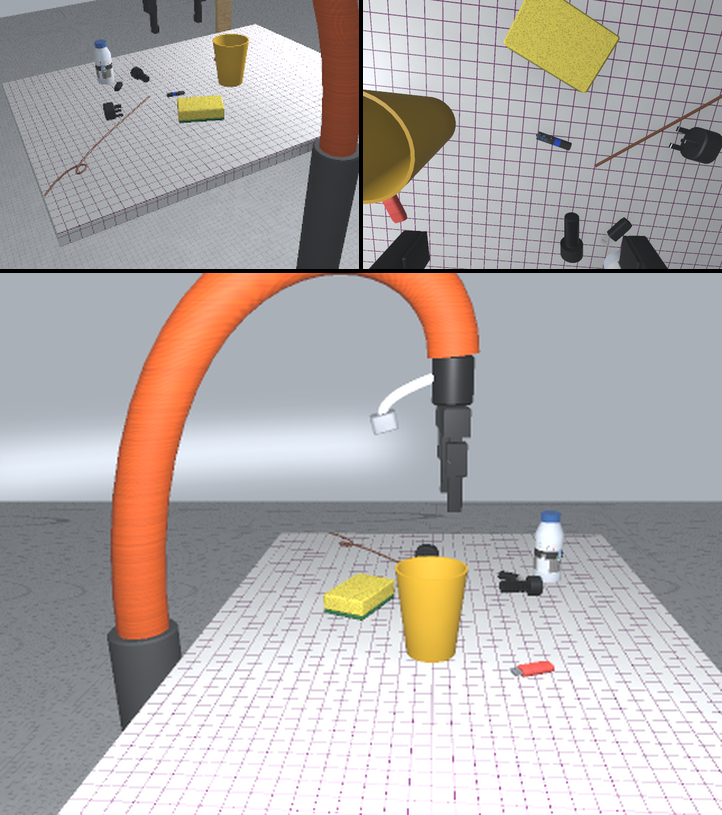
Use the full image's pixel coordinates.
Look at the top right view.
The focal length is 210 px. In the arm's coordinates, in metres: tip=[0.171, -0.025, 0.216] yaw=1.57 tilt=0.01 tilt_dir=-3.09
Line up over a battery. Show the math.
Battery: at (554, 140)
Where the gripper would land: (533, 151)
Gap right in the picture ~ 0.025 m
Gap up in the picture ~ 0.018 m
Picture right, in the arm's axes = (cos(yaw), sin(yaw)) = (cos(1.57), sin(1.57)) = (0.001, 1.000)
Picture up, in the arm's axes = (-sin(yaw), cos(yaw)) = (-1.000, 0.001)
Move = gap right * picture right + gap up * picture up = 0.025 * (0.001, 1.000) + 0.018 * (-1.000, 0.001) = (-0.018, 0.025) m
Target = tip + move = (0.171, -0.025) + (-0.018, 0.025) = (0.153, 0.000) m
Distance to move = sqrt((-0.018)**2 + 0.025**2) = 0.031 m
Lined up already (within 0.02 m)? 0.031 >= 0.02, so no
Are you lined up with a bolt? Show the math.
Bolt: at (572, 239)
Where the gripper would land: (533, 151)
Gap right in the picture ~ 0.054 m
Gap up in the picture ~ -0.112 m
Picture right, in the arm's axes = (cos(yaw), sin(yaw)) = (cos(1.57), sin(1.57)) = (0.001, 1.000)
Picture up, in the arm's axes = (-sin(yaw), cos(yaw)) = (-1.000, 0.001)
Move = gap right * picture right + gap up * picture up = 0.054 * (0.001, 1.000) + (-0.112) * (-1.000, 0.001) = (0.112, 0.054) m
Target = tip + move = (0.171, -0.025) + (0.112, 0.054) = (0.283, 0.029) m
Distance to move = sqrt(0.112**2 + 0.054**2) = 0.124 m
Lined up (within 0.02 m)? 0.124 >= 0.02, so no
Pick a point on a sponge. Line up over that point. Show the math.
Sponge: at (561, 41)
Where the gripper would land: (533, 151)
Gap right in the picture ~ 0.025 m
Gap up in the picture ~ 0.128 m
Picture right, in the arm's axes = (cos(yaw), sin(yaw)) = (cos(1.57), sin(1.57)) = (0.001, 1.000)
Picture up, in the arm's axes = (-sin(yaw), cos(yaw)) = (-1.000, 0.001)
Move = gap right * picture right + gap up * picture up = 0.025 * (0.001, 1.000) + 0.128 * (-1.000, 0.001) = (-0.128, 0.025) m
Target = tip + move = (0.171, -0.025) + (-0.128, 0.025) = (0.043, 0.000) m
Distance to move = sqrt((-0.128)**2 + 0.025**2) = 0.130 m
Lined up already (within 0.02 m)? 0.130 >= 0.02, so no
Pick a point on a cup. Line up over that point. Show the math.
Cup: at (392, 143)
Where the gripper would land: (533, 151)
Gap right in the picture ~ -0.154 m
Gap up in the picture ~ 0.015 m
Picture right, in the arm's axes = (cos(yaw), sin(yaw)) = (cos(1.57), sin(1.57)) = (0.001, 1.000)
Picture up, in the arm's axes = (-sin(yaw), cos(yaw)) = (-1.000, 0.001)
Move = gap right * picture right + gap up * picture up = -0.154 * (0.001, 1.000) + 0.015 * (-1.000, 0.001) = (-0.015, -0.154) m
Target = tip + move = (0.171, -0.025) + (-0.015, -0.154) = (0.156, -0.179) m
Distance to move = sqrt((-0.015)**2 + (-0.154)**2) = 0.155 m
Lined up already (within 0.02 m)? 0.155 >= 0.02, so no
